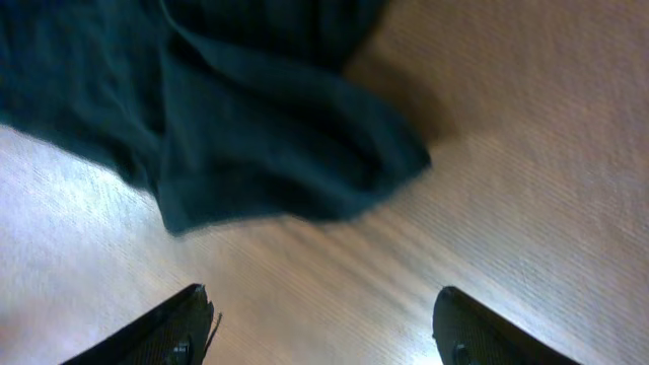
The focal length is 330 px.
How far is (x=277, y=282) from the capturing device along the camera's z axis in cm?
17.3

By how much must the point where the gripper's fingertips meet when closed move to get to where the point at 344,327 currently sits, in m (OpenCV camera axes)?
(0.012, 0.040, 0.073)

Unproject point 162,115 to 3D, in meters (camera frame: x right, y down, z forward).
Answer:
(-0.081, -0.034, 0.167)

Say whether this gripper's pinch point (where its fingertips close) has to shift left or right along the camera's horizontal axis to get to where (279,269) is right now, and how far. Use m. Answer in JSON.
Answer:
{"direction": "left", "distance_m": 0.022}

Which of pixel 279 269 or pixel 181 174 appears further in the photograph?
pixel 279 269

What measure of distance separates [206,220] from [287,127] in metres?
0.053

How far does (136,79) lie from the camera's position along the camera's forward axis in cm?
16.4

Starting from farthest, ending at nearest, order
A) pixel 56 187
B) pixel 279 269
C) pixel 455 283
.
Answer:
pixel 56 187 → pixel 279 269 → pixel 455 283

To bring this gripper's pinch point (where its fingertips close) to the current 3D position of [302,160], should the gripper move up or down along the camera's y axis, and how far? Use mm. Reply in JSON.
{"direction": "up", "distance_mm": 43}

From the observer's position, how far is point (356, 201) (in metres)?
0.135

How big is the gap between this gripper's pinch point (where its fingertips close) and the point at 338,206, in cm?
5.0

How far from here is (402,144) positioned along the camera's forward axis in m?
0.128

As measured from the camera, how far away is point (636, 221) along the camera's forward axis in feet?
0.407

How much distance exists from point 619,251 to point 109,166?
248 mm

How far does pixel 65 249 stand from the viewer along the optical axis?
8.40 inches

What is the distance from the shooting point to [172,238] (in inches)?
7.35

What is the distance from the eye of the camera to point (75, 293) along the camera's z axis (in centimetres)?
21.9

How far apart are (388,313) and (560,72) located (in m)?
0.125

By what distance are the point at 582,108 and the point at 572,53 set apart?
0.068 ft

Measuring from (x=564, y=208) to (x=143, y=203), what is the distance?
20.7cm

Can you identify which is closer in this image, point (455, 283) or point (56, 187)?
point (455, 283)

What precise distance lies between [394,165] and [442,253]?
0.159 feet

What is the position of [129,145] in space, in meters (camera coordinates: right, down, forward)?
(-0.106, -0.020, 0.180)

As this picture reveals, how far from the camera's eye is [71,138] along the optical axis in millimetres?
191

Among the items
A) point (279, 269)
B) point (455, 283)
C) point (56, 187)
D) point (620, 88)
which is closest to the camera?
point (620, 88)

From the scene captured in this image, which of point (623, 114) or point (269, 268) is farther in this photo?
point (269, 268)

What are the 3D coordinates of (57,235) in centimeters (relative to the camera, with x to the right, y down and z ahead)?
(-17.3, 3.5, 21.3)
